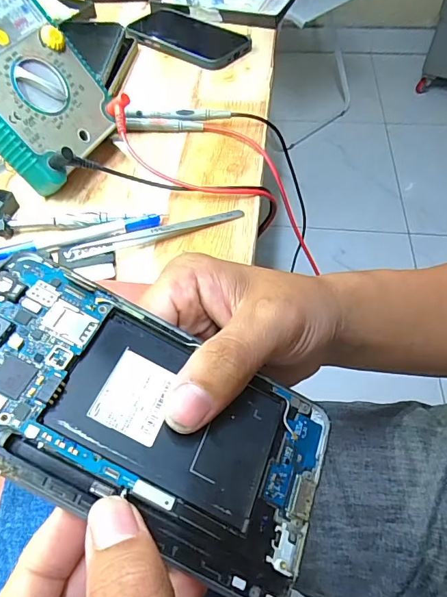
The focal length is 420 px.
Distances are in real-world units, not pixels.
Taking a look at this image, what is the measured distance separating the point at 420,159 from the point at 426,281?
1.744 metres

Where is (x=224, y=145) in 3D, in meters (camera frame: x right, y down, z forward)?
(-0.001, -0.139, 0.389)

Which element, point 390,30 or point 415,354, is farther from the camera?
point 390,30

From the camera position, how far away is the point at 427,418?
390 millimetres

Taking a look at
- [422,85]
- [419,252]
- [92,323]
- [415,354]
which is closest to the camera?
[92,323]

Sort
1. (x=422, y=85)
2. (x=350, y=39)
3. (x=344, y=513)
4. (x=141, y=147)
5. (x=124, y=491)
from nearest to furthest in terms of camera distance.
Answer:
(x=124, y=491), (x=344, y=513), (x=141, y=147), (x=422, y=85), (x=350, y=39)

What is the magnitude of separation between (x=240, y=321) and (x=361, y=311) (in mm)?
90

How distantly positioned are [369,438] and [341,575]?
4.22 inches

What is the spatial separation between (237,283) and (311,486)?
0.287 ft

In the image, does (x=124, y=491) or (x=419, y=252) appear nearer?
(x=124, y=491)

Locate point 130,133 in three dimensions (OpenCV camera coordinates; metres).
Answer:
(-0.090, -0.155, 0.395)

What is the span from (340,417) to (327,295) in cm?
19.7

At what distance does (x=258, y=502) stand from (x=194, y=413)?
0.040 meters

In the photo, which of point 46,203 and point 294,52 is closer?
point 46,203

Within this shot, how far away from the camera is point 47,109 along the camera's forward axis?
0.319 m

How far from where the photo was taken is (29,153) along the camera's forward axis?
304mm

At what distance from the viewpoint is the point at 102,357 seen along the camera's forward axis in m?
0.162

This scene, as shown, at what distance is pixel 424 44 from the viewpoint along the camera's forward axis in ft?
7.088

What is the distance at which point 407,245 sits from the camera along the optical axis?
1.371 meters

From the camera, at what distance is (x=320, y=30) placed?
6.812ft

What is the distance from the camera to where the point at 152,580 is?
104 millimetres

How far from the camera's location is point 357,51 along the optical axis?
2.080 meters

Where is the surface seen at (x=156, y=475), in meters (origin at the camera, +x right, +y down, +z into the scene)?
(-0.024, 0.062, 0.144)
